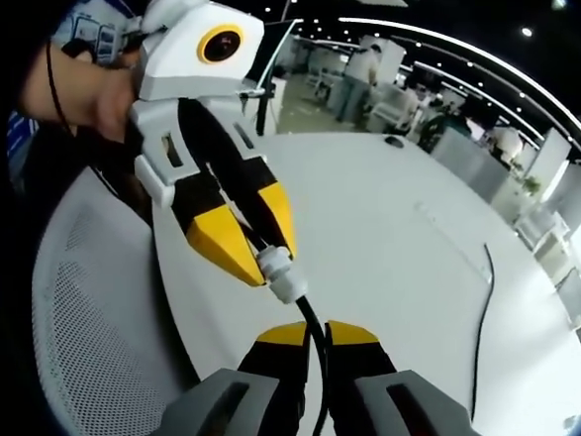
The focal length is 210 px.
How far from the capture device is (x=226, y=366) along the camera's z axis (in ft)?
0.62

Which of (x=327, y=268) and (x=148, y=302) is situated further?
(x=327, y=268)

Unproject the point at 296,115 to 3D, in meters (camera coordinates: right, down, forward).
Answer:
(0.071, -1.704, 3.196)

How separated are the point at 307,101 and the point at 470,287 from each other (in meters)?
4.57

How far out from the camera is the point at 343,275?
0.31 m

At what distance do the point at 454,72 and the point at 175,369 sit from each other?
6216 millimetres

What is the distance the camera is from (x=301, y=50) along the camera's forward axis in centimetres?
418.4

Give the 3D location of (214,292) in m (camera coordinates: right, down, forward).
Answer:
(-0.104, 0.099, 0.257)

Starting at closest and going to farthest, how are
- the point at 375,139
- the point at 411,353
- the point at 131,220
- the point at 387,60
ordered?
1. the point at 411,353
2. the point at 131,220
3. the point at 375,139
4. the point at 387,60

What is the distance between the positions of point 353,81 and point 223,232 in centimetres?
372.8

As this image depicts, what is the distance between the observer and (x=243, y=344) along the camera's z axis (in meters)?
0.21

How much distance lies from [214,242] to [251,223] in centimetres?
3.7

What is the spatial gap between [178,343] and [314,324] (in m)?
0.21

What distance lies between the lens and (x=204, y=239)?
0.308ft

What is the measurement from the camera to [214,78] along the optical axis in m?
0.11

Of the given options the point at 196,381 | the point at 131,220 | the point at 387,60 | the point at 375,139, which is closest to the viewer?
the point at 196,381

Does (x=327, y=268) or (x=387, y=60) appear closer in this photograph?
(x=327, y=268)

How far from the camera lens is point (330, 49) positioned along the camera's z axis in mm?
3973

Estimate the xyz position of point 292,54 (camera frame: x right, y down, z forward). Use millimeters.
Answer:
(-63, -4238, 4255)

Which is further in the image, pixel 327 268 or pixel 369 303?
pixel 327 268

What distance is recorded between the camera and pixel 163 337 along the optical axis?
20.1 centimetres

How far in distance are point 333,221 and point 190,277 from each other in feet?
0.89

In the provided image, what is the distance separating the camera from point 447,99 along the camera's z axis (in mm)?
3069
